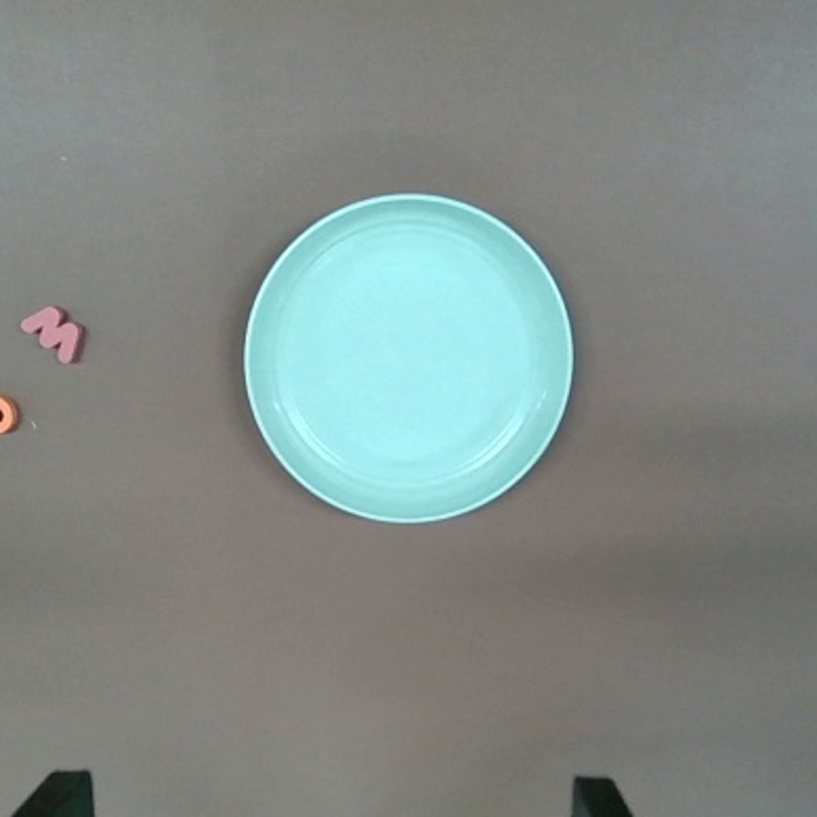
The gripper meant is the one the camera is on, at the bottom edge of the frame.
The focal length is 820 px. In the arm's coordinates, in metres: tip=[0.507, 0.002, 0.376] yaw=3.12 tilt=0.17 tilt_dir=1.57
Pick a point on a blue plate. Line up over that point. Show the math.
Blue plate: at (410, 358)
Going straight down, the gripper lands at: (368, 424)
Gap right in the picture ≈ 0.028 m
Gap up in the picture ≈ 0.042 m
Picture right, in the arm's axes = (cos(yaw), sin(yaw)) = (cos(3.12), sin(3.12)) = (-1.000, 0.022)
Picture up, in the arm's axes = (-sin(yaw), cos(yaw)) = (-0.022, -1.000)
Move = gap right * picture right + gap up * picture up = 0.028 * (-1.000, 0.022) + 0.042 * (-0.022, -1.000) = (-0.029, -0.041) m
Goal = tip + move = (0.507, 0.002) + (-0.029, -0.041) = (0.478, -0.039) m
Distance to move = sqrt((-0.029)^2 + (-0.041)^2) = 0.050 m
Lined up already (within 0.02 m)? 0.050 >= 0.02, so no
